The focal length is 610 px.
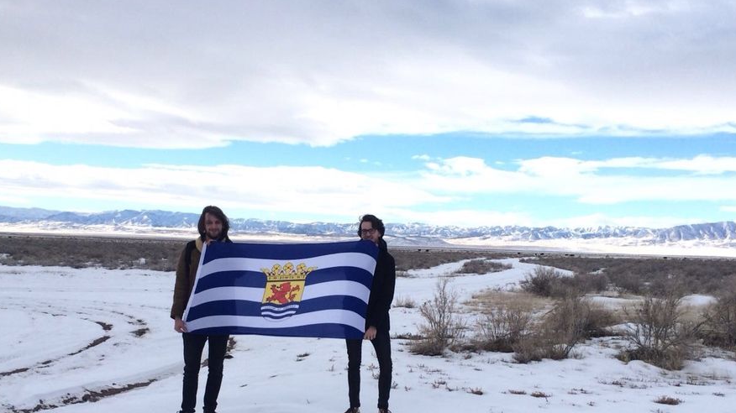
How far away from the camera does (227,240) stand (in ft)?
21.4

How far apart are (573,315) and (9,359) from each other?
10.2 m

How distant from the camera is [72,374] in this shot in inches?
359

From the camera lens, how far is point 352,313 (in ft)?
20.9

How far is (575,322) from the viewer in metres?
11.9

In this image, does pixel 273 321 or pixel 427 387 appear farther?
pixel 427 387

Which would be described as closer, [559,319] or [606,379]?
[606,379]

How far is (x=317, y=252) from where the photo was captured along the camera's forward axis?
6.77 metres

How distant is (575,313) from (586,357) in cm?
176

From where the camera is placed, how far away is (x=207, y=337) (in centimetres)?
642

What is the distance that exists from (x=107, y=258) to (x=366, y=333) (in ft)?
122

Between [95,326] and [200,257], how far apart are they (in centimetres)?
926

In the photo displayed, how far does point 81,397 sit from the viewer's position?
783 cm

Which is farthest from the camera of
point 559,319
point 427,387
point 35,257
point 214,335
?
point 35,257

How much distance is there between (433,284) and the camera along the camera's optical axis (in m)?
29.5

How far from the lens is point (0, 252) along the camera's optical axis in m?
38.0

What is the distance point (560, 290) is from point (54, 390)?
17.2 metres

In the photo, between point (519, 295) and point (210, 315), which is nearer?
point (210, 315)

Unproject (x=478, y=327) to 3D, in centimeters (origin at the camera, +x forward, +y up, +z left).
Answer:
(1317, -260, -236)

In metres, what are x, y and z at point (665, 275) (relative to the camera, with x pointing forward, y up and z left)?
(34.75, -3.89, -16.65)

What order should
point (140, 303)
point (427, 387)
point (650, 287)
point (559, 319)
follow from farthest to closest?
1. point (650, 287)
2. point (140, 303)
3. point (559, 319)
4. point (427, 387)

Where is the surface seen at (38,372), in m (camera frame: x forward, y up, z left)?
(9.19, -2.54, 5.04)

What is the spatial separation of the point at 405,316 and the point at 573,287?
6353 mm
